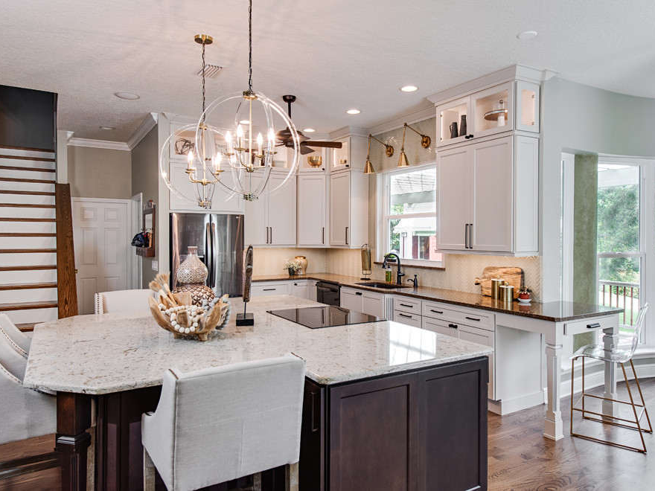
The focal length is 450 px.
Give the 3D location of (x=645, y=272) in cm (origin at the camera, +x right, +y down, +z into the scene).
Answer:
(331, 28, 461)

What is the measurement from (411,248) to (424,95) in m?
1.81

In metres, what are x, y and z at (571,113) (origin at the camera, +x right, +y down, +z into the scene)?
(2.16, -1.17, 3.95)

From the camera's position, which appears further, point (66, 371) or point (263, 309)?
point (263, 309)

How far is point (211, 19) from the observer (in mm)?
2872

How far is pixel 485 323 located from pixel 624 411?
1.39 m

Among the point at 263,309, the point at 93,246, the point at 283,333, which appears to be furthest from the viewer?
the point at 93,246

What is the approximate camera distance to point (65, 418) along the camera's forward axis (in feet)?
5.66

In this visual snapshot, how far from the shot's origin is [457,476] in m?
2.09

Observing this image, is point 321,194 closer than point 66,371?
No

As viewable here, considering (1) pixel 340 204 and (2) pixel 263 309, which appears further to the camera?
(1) pixel 340 204

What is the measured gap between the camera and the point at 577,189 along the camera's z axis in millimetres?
4374

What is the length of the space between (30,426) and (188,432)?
948 millimetres

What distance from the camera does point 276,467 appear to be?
1.85 meters

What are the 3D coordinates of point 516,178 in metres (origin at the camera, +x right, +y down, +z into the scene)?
(1.55, -0.55, 3.67)

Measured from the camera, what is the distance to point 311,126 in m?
5.70

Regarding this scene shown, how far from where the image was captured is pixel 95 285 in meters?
6.80

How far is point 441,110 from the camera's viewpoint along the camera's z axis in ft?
14.3

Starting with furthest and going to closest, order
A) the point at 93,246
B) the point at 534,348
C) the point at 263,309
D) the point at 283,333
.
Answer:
the point at 93,246 → the point at 534,348 → the point at 263,309 → the point at 283,333

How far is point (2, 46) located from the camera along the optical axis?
3.35 m

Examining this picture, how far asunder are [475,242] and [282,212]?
2.99 metres

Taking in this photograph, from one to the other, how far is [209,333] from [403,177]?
375 centimetres

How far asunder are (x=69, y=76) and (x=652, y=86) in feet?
17.1
